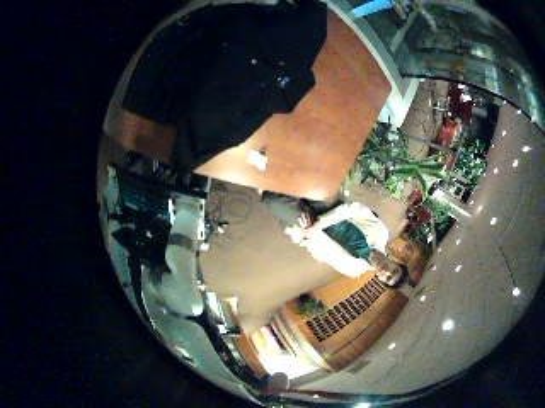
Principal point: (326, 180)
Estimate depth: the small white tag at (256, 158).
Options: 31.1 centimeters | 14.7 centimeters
31.1 centimeters
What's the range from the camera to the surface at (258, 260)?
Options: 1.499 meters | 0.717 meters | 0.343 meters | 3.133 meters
1.499 meters
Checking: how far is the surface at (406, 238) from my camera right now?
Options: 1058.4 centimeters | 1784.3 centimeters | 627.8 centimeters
627.8 centimeters
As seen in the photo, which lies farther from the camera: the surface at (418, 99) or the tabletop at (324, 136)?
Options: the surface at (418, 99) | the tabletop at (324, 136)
the surface at (418, 99)
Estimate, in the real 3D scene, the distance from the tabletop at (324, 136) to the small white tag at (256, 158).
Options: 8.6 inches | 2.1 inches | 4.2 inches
8.6 inches
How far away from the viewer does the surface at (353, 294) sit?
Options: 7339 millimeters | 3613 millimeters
3613 millimeters
